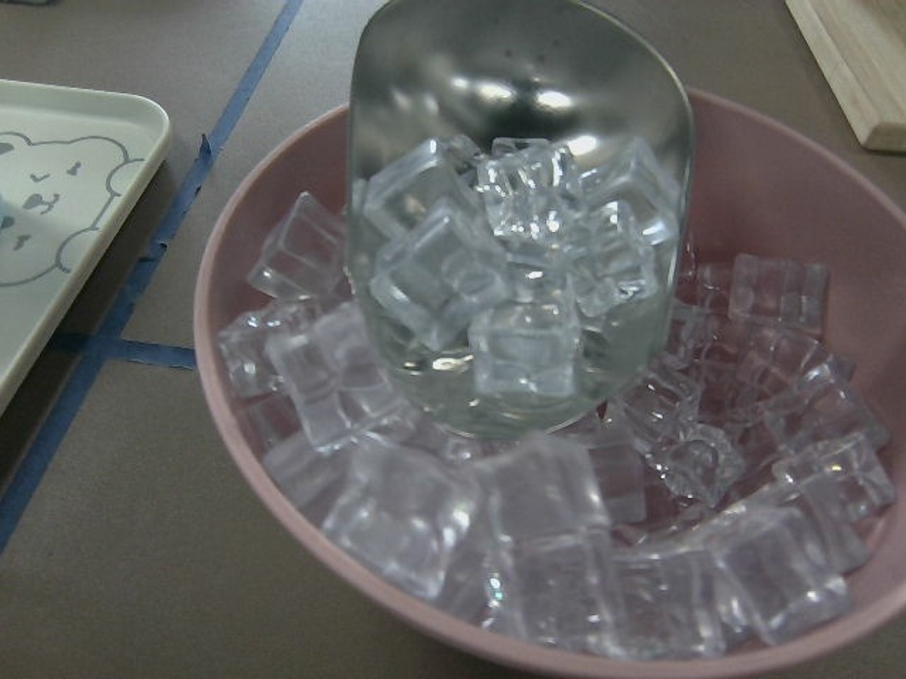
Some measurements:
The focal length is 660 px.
The true width of the ice seen at (300, 262) is 2.4 cm.
